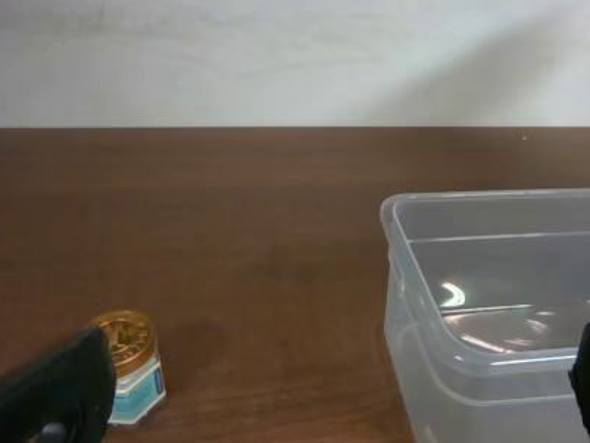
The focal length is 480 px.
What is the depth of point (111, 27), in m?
0.532
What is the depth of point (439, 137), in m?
0.635
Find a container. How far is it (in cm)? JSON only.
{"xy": [521, 264], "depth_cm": 33.2}
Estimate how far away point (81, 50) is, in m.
0.538
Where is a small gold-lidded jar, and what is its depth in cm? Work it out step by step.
Pixel: (127, 325)
Opposite edges: (118, 311), (141, 418)
Apparent size = √((141 − 118)² + (418 − 311)²) = 109 px
Actual size ≈ 6.0 cm
Depth = focal length × actual size / apparent size = 480 × 6.0 / 109 = 26.4 cm
